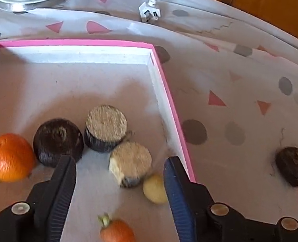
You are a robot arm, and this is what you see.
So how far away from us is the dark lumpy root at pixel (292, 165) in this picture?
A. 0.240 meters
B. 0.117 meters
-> A
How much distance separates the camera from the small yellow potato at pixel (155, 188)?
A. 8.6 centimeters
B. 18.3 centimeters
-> B
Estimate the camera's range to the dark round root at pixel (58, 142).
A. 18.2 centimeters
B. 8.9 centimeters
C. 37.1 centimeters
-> A
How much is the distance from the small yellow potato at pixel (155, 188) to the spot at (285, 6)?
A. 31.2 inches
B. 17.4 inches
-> B
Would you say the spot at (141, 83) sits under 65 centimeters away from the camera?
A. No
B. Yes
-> B
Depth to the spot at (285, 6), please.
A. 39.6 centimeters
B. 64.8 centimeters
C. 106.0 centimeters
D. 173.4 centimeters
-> A
